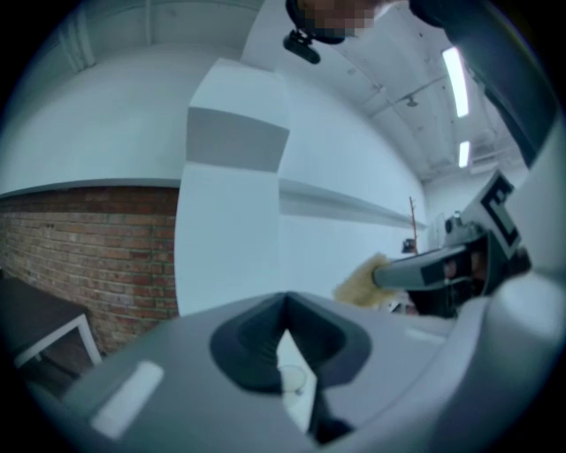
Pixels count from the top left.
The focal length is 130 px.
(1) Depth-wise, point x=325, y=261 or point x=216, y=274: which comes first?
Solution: point x=216, y=274
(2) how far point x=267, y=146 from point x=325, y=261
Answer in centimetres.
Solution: 77.1 cm
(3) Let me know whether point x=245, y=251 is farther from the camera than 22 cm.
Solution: yes
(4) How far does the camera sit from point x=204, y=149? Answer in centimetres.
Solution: 43.8 cm
